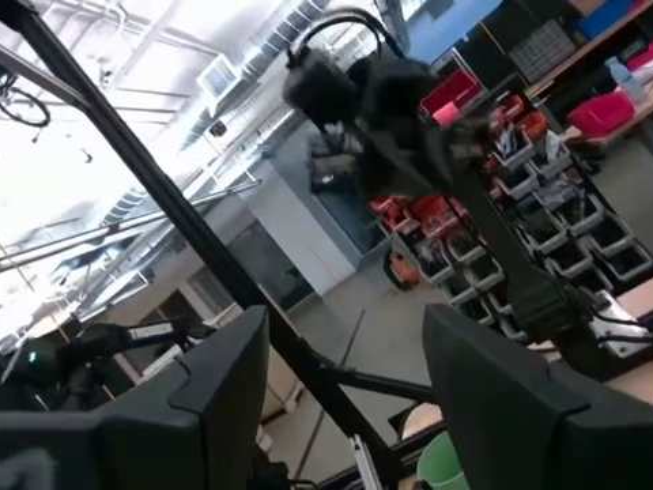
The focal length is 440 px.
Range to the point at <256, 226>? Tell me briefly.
Its depth is about 5.6 metres.
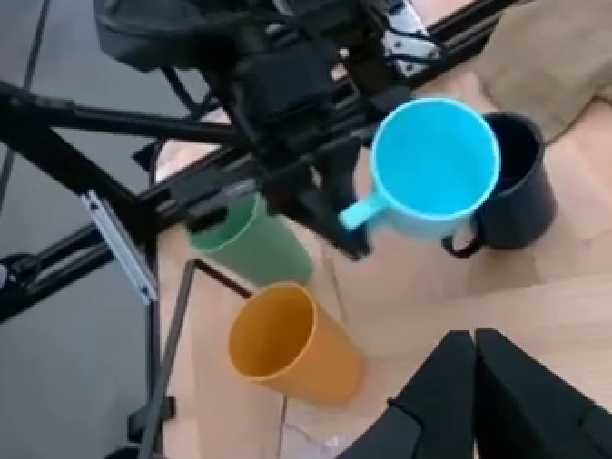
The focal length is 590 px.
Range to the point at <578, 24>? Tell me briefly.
Its depth is about 0.6 metres.
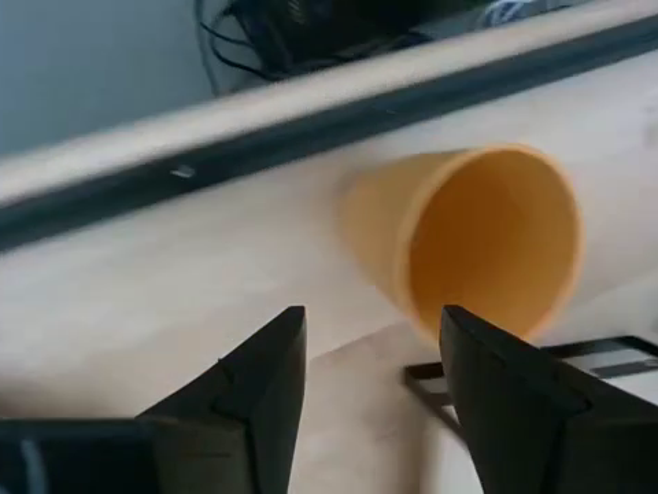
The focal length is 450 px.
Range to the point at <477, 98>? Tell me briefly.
Its depth is about 0.2 metres.
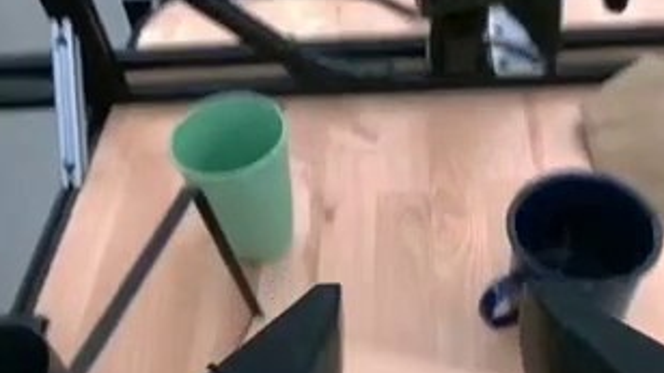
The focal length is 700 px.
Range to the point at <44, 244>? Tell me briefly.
Its depth is about 0.6 metres.
